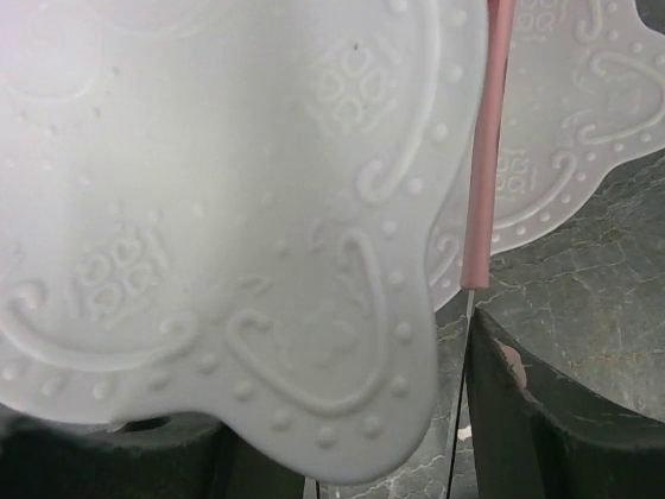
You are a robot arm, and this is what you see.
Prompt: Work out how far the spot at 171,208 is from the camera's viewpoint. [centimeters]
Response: Maybe 7.7 cm.

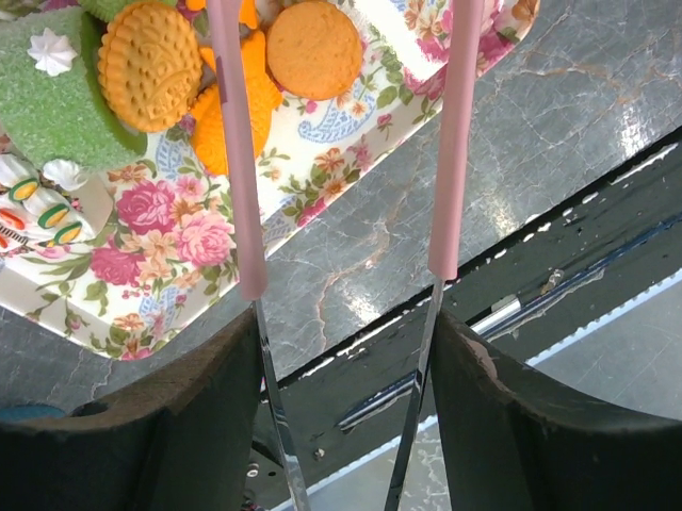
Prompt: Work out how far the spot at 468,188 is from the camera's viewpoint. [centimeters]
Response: Maybe 27.1 cm.

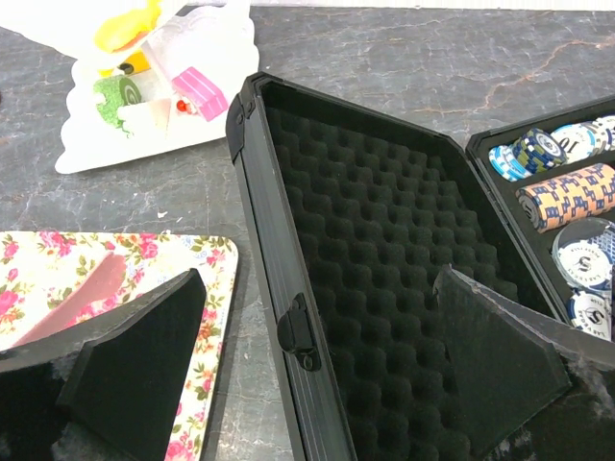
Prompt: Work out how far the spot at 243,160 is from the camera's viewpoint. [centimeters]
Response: Maybe 24.5 cm.

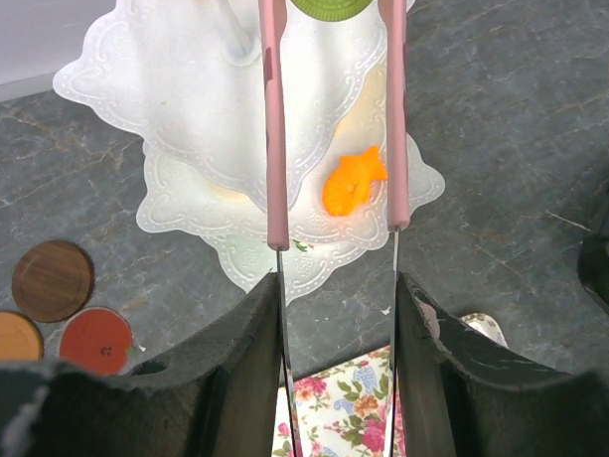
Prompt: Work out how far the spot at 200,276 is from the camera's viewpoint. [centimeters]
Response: Maybe 48.7 cm.

